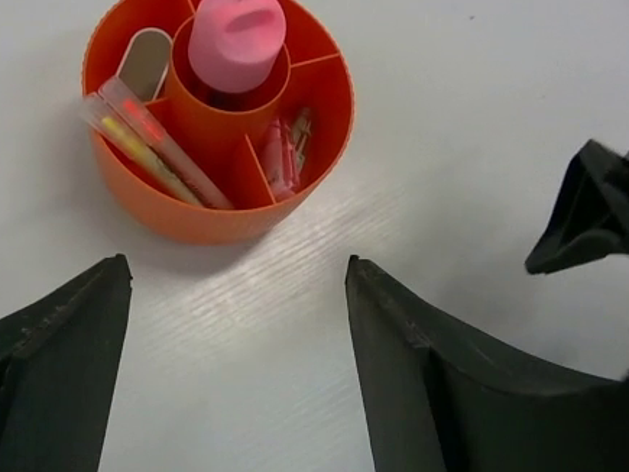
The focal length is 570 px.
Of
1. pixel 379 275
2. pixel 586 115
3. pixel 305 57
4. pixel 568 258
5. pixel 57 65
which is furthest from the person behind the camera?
pixel 586 115

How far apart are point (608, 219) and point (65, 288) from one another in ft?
0.840

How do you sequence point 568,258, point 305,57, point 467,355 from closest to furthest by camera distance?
point 467,355, point 568,258, point 305,57

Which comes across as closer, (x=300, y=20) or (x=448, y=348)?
(x=448, y=348)

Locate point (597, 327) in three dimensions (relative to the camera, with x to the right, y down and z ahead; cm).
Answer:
(20.8, 6.7, 44.1)

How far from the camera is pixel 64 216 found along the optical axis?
1.138ft

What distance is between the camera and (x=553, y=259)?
330mm

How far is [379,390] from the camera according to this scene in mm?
117

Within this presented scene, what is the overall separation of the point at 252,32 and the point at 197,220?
104 millimetres

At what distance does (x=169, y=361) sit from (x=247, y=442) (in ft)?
0.220

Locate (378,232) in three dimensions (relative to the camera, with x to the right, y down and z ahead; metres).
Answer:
(0.044, -0.003, 0.410)

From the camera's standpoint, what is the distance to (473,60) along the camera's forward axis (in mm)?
483

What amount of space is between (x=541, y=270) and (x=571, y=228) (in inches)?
1.24

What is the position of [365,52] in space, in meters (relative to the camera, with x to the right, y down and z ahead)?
(0.040, -0.147, 0.452)

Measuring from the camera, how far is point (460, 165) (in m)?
0.447

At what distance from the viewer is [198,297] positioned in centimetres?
35.9

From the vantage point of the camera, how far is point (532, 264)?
352 millimetres

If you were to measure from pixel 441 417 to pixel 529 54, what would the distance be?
1.617 ft

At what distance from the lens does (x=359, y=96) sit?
0.438 m

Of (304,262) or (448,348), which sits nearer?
(448,348)

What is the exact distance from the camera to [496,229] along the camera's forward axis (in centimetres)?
43.9

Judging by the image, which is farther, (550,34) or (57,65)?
(550,34)
